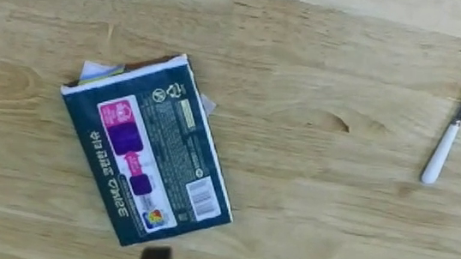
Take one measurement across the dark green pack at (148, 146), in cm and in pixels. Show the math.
Real span: about 11.3 cm
Edge pixels: (86, 161), (211, 131)
Span in the image = sqrt((211 - 86)^2 + (161 - 131)^2) = 129 px
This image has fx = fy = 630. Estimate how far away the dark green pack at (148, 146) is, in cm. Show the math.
Depth = focal length * real span / span in the image = 630 * 11.3 / 129 = 55.2 cm
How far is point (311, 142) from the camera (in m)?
0.58
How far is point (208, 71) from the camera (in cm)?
55.0
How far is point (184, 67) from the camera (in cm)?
52.7
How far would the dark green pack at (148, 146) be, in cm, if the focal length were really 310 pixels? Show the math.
Depth = focal length * real span / span in the image = 310 * 11.3 / 129 = 27.2 cm
